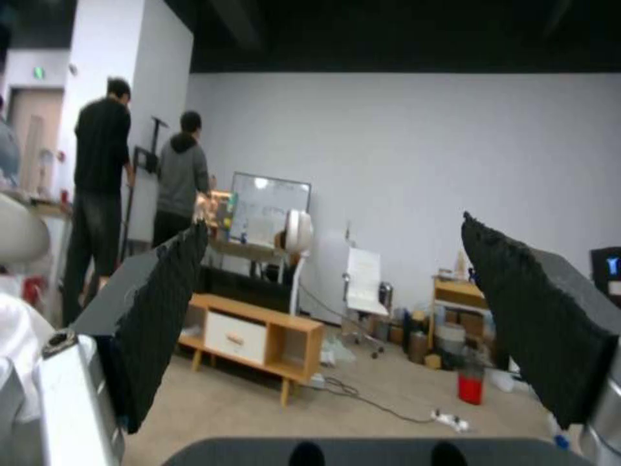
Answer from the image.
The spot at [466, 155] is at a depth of 438.6 centimetres.
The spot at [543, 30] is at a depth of 418.7 centimetres.
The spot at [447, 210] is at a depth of 441.2 centimetres.
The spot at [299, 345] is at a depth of 210.9 centimetres.
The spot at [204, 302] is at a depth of 215.1 centimetres.
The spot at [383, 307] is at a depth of 355.7 centimetres.
